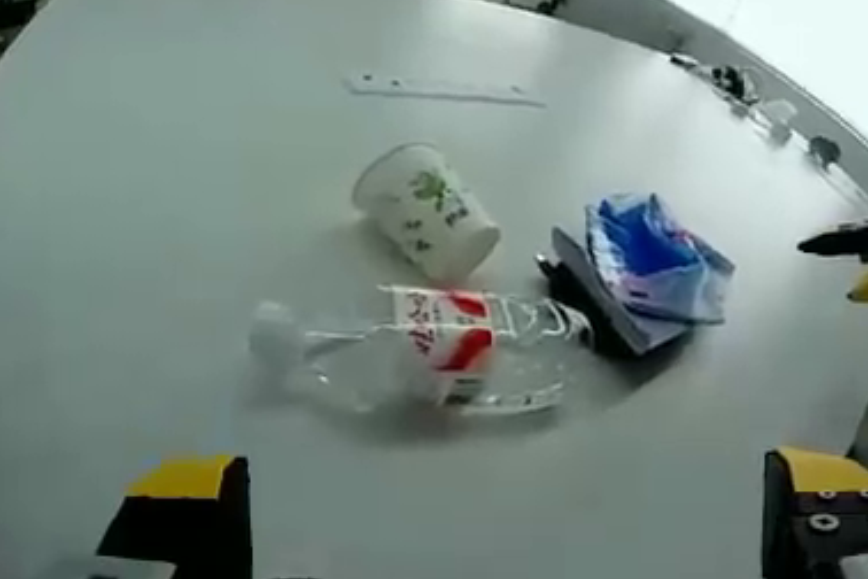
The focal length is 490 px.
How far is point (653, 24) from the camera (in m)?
2.704
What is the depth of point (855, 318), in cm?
56.0
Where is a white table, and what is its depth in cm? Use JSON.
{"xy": [102, 184], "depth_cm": 25.7}
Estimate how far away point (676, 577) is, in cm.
20.9
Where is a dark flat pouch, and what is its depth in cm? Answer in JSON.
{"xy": [628, 322], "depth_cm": 30.1}
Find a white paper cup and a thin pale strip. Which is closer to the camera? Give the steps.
White paper cup: pixel (428, 207), depth ≈ 29.2 cm
Thin pale strip: pixel (439, 88), depth ≈ 57.5 cm
Depths: 29.2 < 57.5
Closer: white paper cup
